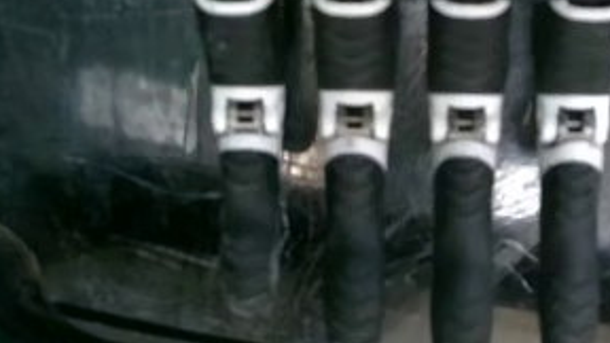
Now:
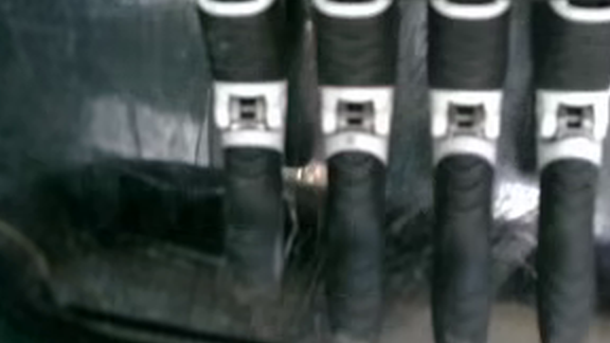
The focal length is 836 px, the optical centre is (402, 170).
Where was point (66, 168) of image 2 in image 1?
[58, 169]
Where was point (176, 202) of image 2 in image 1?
[168, 205]
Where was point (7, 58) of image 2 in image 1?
out of view
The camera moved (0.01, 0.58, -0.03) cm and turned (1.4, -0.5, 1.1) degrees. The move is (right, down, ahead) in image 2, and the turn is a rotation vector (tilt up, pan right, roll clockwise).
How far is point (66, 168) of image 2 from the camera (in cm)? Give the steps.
In image 1: (58, 169)
Lens distortion: too large to triangulate
Estimated depth ≈ 17.8 cm
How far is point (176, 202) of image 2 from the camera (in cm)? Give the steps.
In image 1: (168, 205)
Lens distortion: small
Without the rotation = (168, 205) rotated by (-1.4, 0.5, -1.1) degrees = (176, 230)
Parallax in y = 230 − 202 = 28 px
Pixels from centre = 230 − 170 = 60 px
Depth = (focal length × move down − pixels from centre × move ahead) ÷ parallax = (836 × 0.58 − 60 × (-0.03)) ÷ 28 = (484.88 − (-1.8)) ÷ 28 = 486.68 ÷ 28 = 17.4 cm
